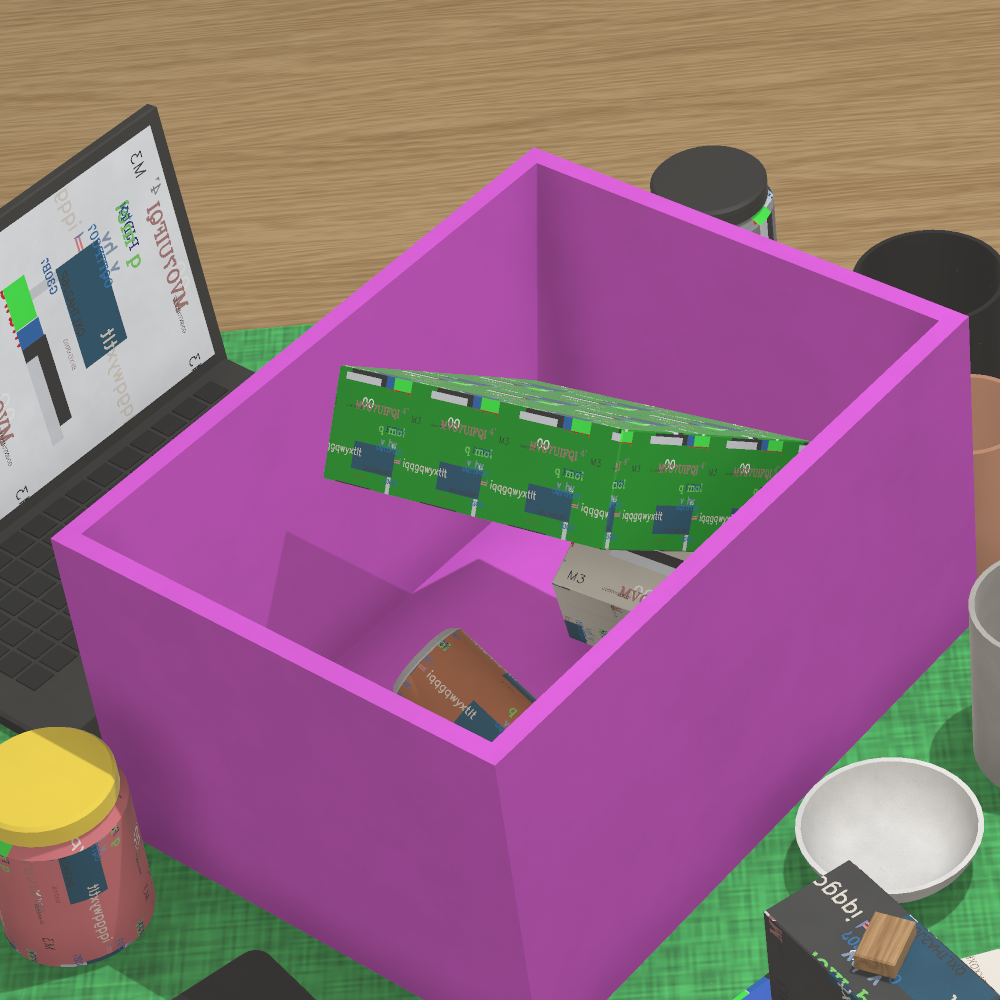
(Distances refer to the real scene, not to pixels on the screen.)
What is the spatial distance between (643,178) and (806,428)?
188.2cm

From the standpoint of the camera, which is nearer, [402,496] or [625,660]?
[625,660]

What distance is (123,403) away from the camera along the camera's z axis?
2244mm

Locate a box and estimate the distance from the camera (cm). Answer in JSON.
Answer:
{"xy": [548, 457], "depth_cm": 183.1}

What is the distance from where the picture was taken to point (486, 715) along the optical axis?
1928 mm

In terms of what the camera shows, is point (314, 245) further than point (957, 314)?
Yes

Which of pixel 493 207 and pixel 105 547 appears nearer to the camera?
pixel 105 547

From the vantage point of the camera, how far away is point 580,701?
174.7 centimetres

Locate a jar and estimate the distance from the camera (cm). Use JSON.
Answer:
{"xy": [69, 850], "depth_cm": 187.6}

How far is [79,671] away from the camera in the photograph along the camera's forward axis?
209.5 cm

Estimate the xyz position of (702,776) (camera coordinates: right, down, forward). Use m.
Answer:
(0.105, 0.144, 1.872)

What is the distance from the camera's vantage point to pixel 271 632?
1793mm

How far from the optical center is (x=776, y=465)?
1.899 meters

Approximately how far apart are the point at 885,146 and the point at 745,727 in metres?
2.092

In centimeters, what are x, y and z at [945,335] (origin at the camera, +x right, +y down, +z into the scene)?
(23.6, -8.7, 191.1)

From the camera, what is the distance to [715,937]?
190.3cm

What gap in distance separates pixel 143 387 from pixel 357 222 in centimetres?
166.5

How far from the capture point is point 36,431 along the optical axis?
219.4 cm

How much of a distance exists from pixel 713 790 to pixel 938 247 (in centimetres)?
43.8
